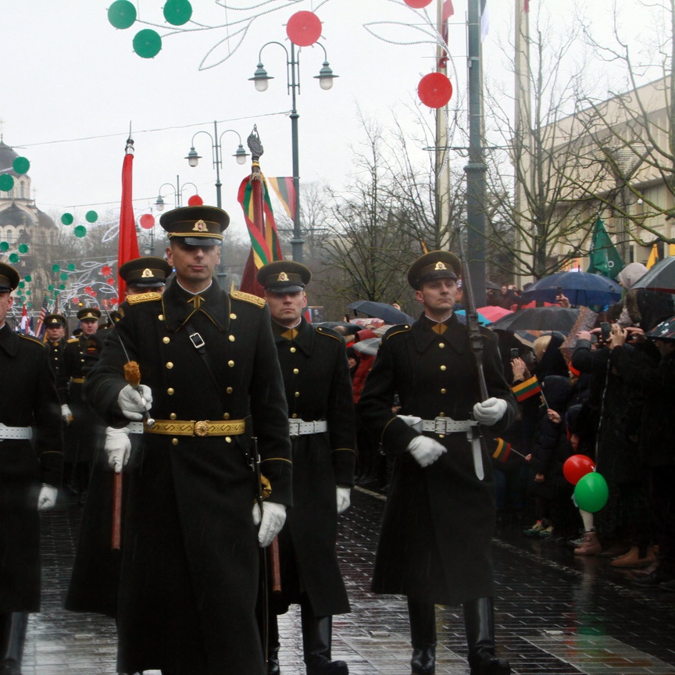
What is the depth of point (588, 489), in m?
10.20
